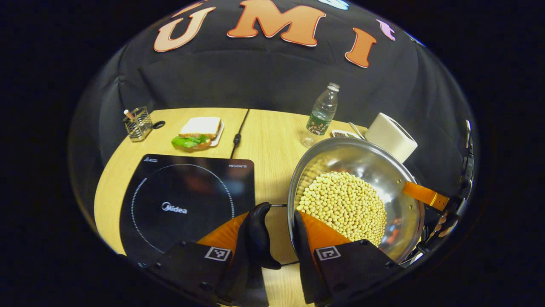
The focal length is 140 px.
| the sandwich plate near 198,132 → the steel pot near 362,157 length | 35.8 cm |
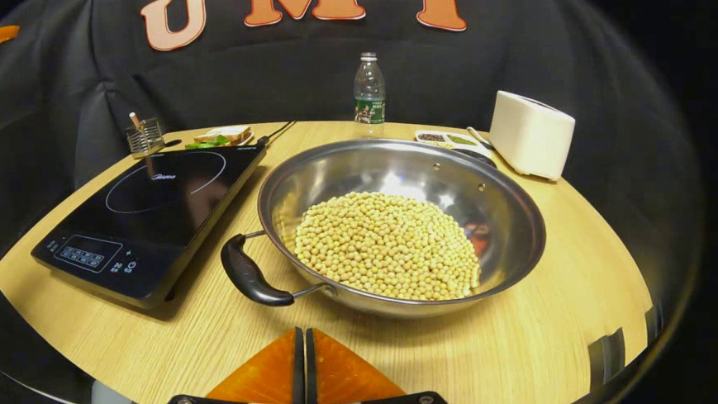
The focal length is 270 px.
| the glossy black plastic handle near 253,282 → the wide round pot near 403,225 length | 17.4 cm |
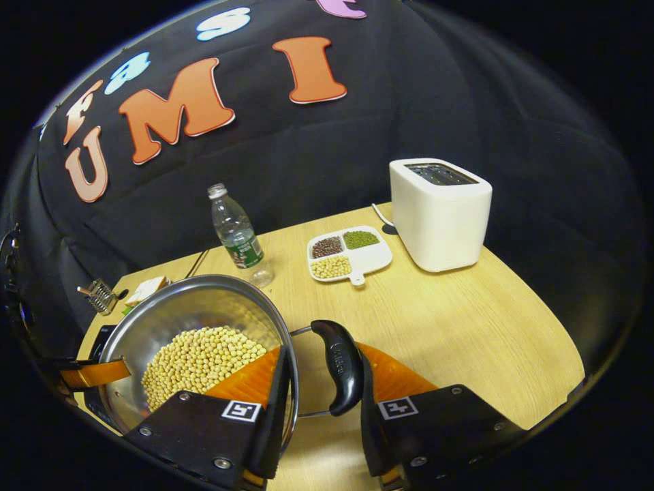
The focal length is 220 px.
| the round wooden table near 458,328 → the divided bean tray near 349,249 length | 26.0 cm |
